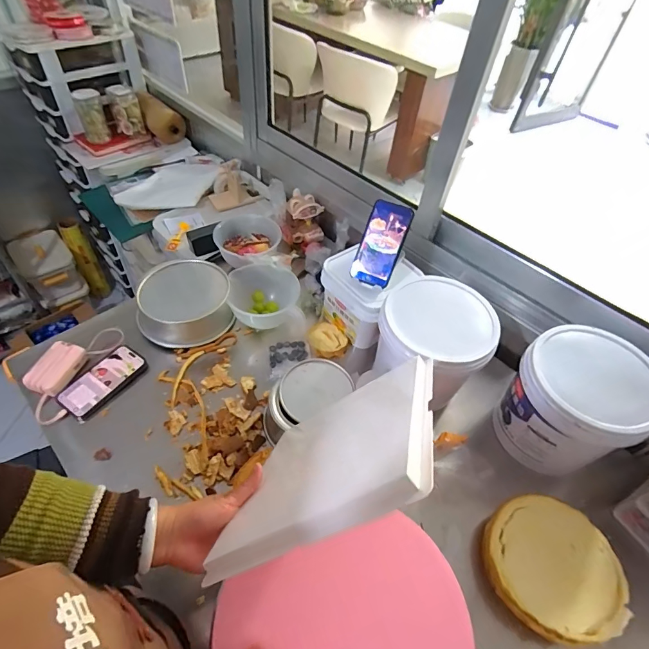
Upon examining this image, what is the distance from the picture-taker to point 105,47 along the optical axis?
4.298 ft

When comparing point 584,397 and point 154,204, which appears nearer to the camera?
point 584,397

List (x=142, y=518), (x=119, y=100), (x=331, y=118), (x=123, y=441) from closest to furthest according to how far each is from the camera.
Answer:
(x=142, y=518)
(x=123, y=441)
(x=119, y=100)
(x=331, y=118)

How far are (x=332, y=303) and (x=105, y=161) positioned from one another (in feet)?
3.237

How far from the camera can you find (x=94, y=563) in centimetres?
37.5

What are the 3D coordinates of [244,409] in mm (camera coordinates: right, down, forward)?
(-153, 160, 737)

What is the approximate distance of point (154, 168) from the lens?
1.277 metres

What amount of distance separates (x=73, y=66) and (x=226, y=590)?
62.88 inches

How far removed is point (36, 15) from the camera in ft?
4.231

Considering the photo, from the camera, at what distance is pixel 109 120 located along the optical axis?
1.303 m

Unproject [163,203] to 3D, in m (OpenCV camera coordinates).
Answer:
(-0.474, -0.354, 1.162)

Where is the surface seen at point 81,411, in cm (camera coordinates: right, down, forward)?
(-44.8, 16.1, 71.0)

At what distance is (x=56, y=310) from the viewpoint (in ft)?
5.187

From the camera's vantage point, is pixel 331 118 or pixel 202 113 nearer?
pixel 202 113

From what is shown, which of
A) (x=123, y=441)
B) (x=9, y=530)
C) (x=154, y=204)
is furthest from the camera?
(x=154, y=204)

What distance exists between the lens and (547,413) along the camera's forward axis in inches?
24.10

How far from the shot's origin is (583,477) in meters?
0.841

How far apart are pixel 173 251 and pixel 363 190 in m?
0.527

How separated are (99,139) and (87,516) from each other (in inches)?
51.17

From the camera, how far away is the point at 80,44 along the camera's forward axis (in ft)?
4.220

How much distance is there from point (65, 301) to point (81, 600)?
1.639m

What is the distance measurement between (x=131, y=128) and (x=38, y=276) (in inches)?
27.37

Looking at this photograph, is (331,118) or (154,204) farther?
(331,118)
